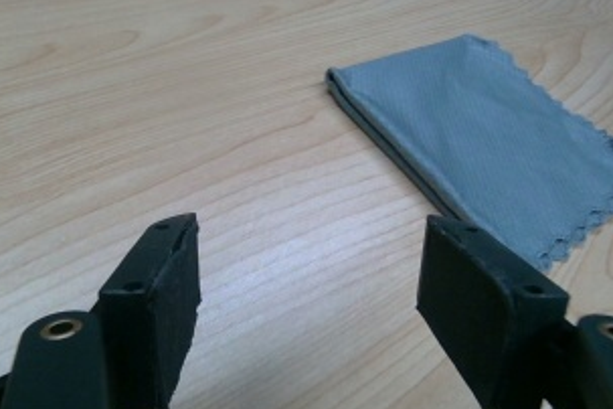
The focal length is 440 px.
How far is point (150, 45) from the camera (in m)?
0.23
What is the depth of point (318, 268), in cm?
15.7
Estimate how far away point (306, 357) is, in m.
0.14
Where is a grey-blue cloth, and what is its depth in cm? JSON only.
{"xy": [508, 160], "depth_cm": 20.7}
